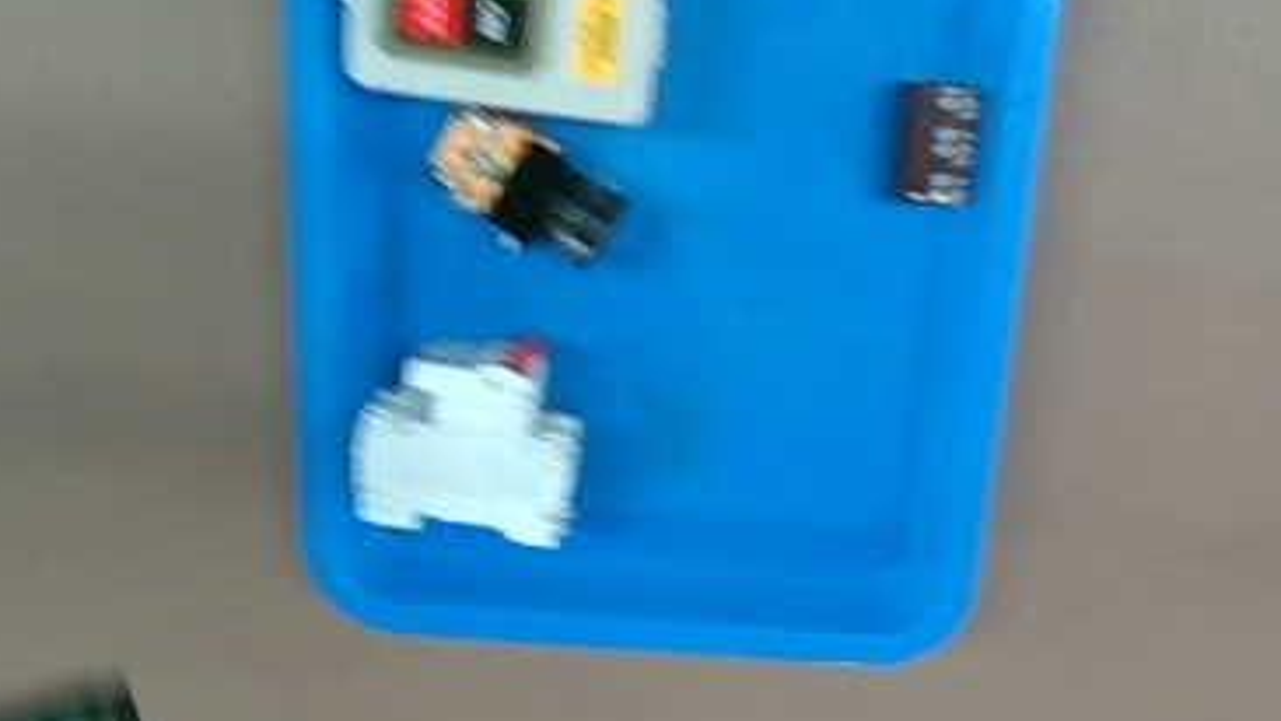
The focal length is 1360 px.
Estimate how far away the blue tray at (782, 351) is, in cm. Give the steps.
Actual span ≈ 26.6 cm
Edge pixels: (291, 156), (1026, 225)
Span in the image = √((1026 − 291)² + (225 − 156)²) = 738 px
Distance from the camera = focal length × actual span ÷ span in the image = 1360 × 26.6 ÷ 738 = 49.0 cm
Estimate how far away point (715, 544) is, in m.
0.57
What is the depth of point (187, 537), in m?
0.56
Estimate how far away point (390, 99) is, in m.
0.49
